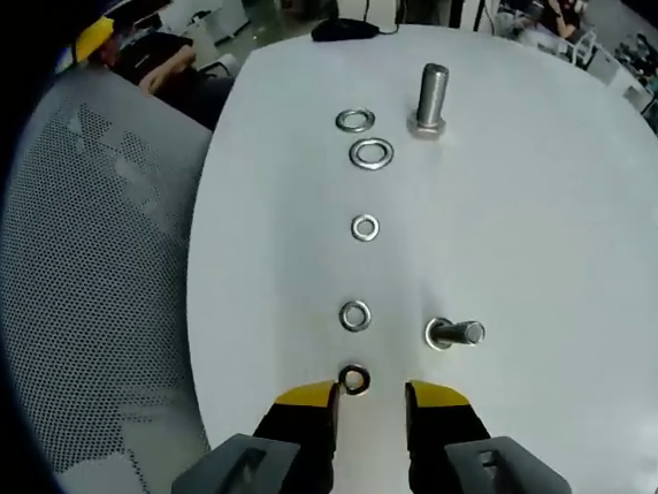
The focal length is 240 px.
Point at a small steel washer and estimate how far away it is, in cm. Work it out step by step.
Location: (360, 305)
Endpoints: (339, 316), (370, 316)
Apparent span = 370 - 339 = 31 px
Real span ≈ 1.9 cm
Distance from the camera = focal length · real span / apparent span = 240 · 1.9 / 31 = 14.7 cm
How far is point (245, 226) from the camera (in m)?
0.172
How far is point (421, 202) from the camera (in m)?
0.166
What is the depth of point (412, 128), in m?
0.186
